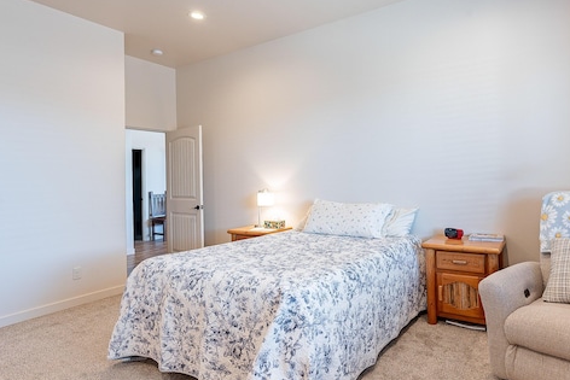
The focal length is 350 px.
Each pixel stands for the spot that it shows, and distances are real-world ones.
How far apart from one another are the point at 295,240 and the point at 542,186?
6.68ft

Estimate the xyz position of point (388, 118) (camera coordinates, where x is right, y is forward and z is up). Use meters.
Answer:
(1.01, 3.34, 0.69)

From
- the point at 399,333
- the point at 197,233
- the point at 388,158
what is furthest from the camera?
the point at 197,233

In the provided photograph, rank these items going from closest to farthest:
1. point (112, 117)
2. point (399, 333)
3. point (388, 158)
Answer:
1. point (399, 333)
2. point (388, 158)
3. point (112, 117)

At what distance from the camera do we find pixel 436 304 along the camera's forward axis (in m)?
2.69

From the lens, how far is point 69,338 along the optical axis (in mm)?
2871

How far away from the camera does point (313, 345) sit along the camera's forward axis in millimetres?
1604

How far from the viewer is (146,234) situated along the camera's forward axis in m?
7.98

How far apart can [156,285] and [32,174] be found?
2048mm

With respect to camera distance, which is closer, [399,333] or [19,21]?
[399,333]

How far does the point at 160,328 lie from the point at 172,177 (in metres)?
3.27

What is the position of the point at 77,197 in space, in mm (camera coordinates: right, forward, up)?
(-2031, 3756, -78)

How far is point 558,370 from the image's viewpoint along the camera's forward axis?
1533 mm

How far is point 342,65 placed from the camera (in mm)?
3654

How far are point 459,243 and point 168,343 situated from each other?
2.17 m

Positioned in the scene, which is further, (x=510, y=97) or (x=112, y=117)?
(x=112, y=117)

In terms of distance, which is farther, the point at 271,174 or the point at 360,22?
the point at 271,174

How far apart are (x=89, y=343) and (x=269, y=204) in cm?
209

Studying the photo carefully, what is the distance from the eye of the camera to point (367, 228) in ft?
9.87

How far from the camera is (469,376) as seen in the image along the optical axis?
1.92 metres

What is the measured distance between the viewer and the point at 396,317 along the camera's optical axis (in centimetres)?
242

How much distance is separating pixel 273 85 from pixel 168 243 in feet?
8.83

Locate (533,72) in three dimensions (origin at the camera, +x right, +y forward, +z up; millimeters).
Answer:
(1965, 2599, 926)
